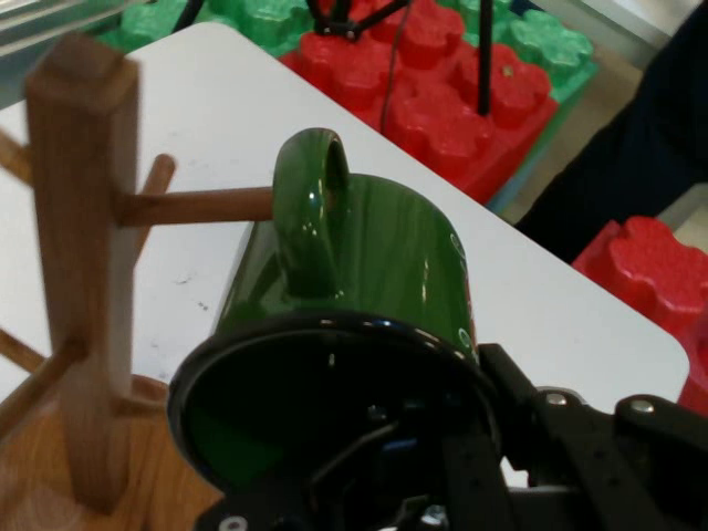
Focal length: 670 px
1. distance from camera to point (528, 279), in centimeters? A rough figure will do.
About 64 cm.
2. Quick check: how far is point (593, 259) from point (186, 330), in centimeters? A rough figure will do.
About 51 cm.
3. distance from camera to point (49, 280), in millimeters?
About 221 mm.
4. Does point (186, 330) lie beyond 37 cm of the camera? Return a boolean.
True
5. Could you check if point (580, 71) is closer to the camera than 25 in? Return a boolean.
False
